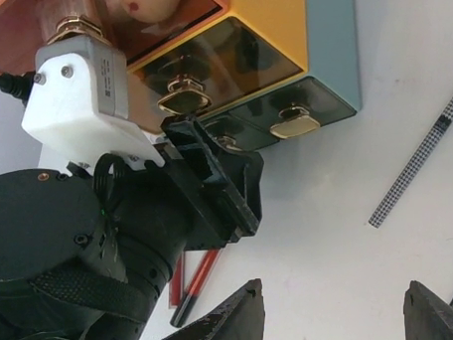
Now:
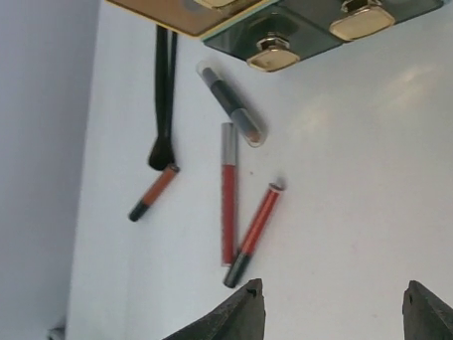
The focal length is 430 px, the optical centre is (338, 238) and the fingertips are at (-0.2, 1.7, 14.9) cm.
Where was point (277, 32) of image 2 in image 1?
[227, 132]
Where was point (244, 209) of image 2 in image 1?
[190, 260]
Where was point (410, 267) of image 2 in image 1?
[334, 296]
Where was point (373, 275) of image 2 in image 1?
[303, 305]
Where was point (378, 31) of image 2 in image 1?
[307, 132]
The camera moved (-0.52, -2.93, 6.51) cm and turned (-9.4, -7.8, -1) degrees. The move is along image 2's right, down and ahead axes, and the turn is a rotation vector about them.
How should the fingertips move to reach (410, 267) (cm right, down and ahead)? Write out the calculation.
In image 1: (334, 296)
Lens distortion: small
Without the rotation = (334, 296) rotated by (9.4, 7.8, 1) degrees = (392, 226)
Parallax in y = 226 - 267 = -41 px
Pixels from centre = 226 - 238 = -12 px
Depth = (focal length · move down - pixels from centre · move ahead) / parallax = (430 · (-2.93) - (-12) · 6.51) / (-41) = (-1259.9 - (-78.12)) / (-41) = -1181.78 / (-41) = 28.8 cm
Right of the camera = (x - centre x) · depth / focal length = (410 - 338) · 28.8 / 430 = 4.8 cm
Down from the camera = (y - centre y) · depth / focal length = (267 - 238) · 28.8 / 430 = 1.9 cm
From the fingertips = (right, down, depth) - fingertips = (4.8, 1.9, 28.8) - (-0.2, 1.7, 14.9) = (5.0, 0.2, 13.9) cm
If I closed now, would that point be between the fingertips? no
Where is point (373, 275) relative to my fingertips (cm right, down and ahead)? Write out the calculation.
In image 1: (303, 305)
Lens distortion: small
Without the rotation = (303, 305) rotated by (9.4, 7.8, 1) degrees = (361, 234)
Parallax in y = 234 - 275 = -41 px
Pixels from centre = 234 - 238 = -4 px
Depth = (focal length · move down - pixels from centre · move ahead) / parallax = (430 · (-2.93) - (-4) · 6.51) / (-41) = (-1259.9 - (-26.04)) / (-41) = -1233.86 / (-41) = 30.1 cm
Right of the camera = (x - centre x) · depth / focal length = (373 - 338) · 30.1 / 430 = 2.5 cm
Down from the camera = (y - centre y) · depth / focal length = (275 - 238) · 30.1 / 430 = 2.6 cm
From the fingertips = (right, down, depth) - fingertips = (2.5, 2.6, 30.1) - (-0.2, 1.7, 14.9) = (2.7, 0.9, 15.2) cm
If I closed now, would that point be between the fingertips? no
